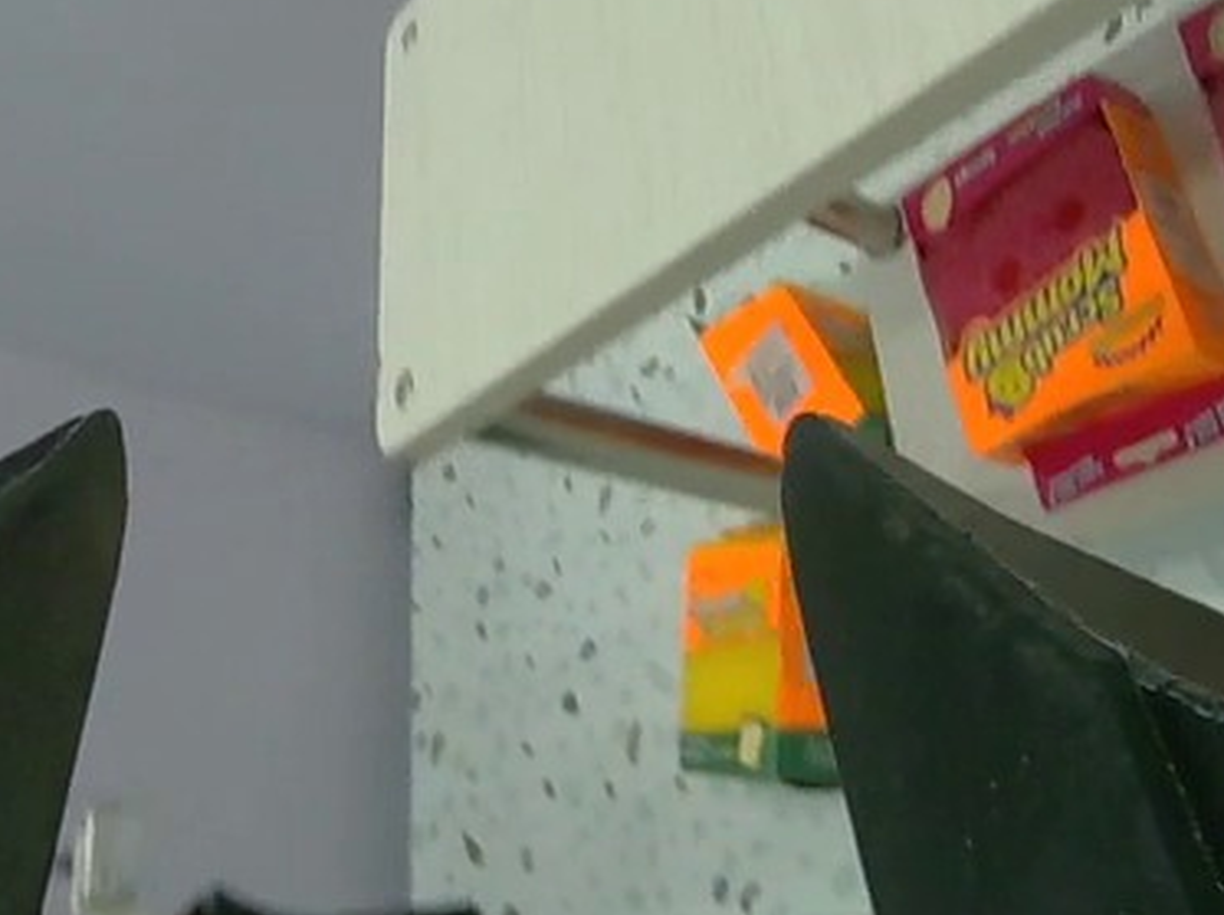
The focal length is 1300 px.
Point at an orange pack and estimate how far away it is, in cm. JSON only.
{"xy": [1074, 293], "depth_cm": 51.1}
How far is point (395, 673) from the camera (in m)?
1.109
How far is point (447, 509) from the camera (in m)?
1.087
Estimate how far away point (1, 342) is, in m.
1.042
